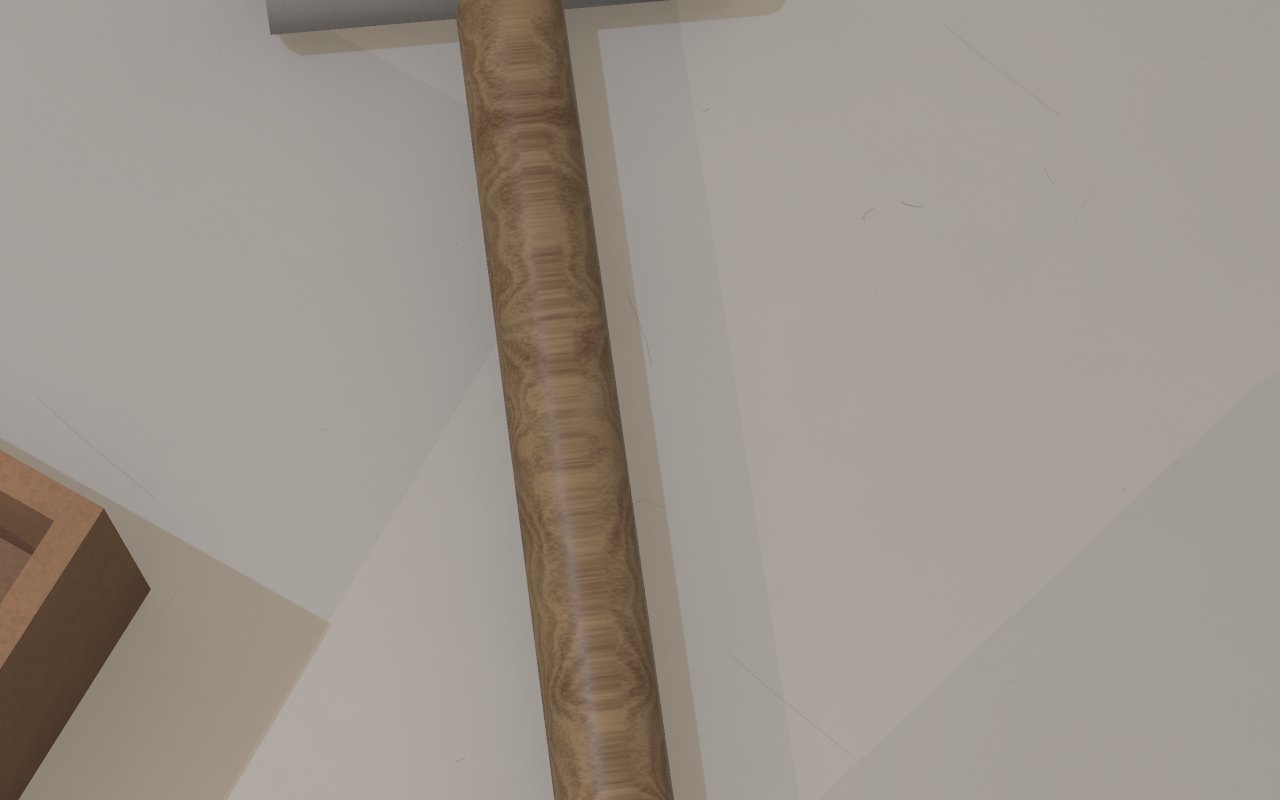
1. What's the camera depth reading for pixel x=509, y=271? In cm, please. Return JSON.
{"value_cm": 50.4}
2. Is it the case that pixel x=10, y=518 is closer to the camera than pixel x=112, y=50? Return JSON.
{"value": true}
3. Give me the direct distance from pixel x=547, y=226 to pixel x=509, y=271. In cm, please. Return JSON.
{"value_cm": 1.3}
4. Depth estimate for pixel x=547, y=226, please. In cm, please. Return JSON.
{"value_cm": 50.4}
5. Estimate how far from the lens pixel x=1055, y=34 is. In cm, please. Return JSON.
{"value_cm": 55.6}
6. Need depth of pixel x=1235, y=137 from the camera. In cm, please. Return JSON.
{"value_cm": 55.3}
7. Estimate the true distance between pixel x=112, y=50 and pixel x=1235, y=137. In cm, please. Return JSON.
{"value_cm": 26.7}
